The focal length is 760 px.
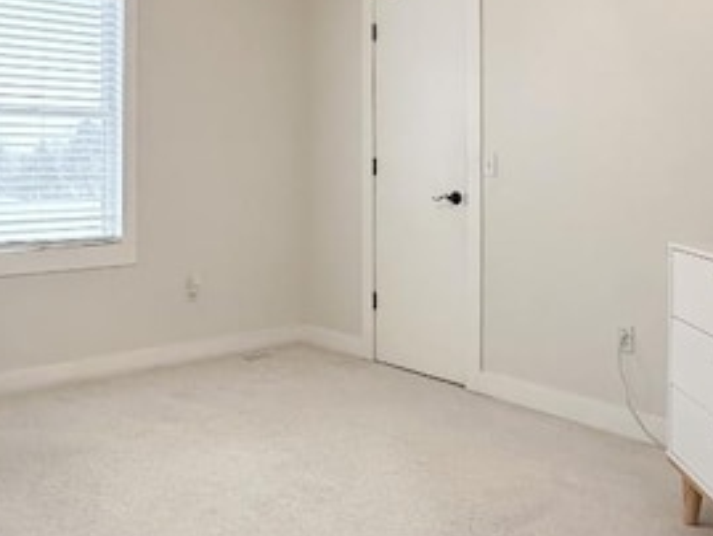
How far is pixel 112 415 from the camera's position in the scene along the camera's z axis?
3468 millimetres

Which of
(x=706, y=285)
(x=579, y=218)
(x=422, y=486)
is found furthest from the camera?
(x=579, y=218)

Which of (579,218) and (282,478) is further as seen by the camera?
(579,218)

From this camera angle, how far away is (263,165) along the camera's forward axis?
477cm

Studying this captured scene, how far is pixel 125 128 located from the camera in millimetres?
4028

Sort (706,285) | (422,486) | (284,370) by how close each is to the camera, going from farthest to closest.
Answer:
(284,370)
(422,486)
(706,285)

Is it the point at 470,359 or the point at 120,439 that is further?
the point at 470,359

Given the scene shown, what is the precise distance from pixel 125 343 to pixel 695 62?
310cm

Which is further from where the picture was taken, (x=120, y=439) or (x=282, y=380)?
(x=282, y=380)

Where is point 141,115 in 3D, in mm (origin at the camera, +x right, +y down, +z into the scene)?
(-1232, -871, 4109)

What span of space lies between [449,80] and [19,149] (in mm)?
2314

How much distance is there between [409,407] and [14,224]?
86.5 inches

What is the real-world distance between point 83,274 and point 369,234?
1.71 meters

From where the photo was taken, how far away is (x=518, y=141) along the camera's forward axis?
384cm

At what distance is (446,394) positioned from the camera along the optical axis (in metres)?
4.07

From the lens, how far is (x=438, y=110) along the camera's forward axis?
165 inches

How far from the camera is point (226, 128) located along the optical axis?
4.54m

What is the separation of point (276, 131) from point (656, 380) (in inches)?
101

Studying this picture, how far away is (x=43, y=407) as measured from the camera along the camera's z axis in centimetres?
351

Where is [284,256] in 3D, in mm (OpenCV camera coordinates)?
(-494, -90, 4967)

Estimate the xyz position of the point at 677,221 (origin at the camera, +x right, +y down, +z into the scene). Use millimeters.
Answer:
(1296, -213, 3383)

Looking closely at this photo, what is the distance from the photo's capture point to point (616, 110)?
351cm

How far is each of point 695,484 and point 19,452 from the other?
2.40m
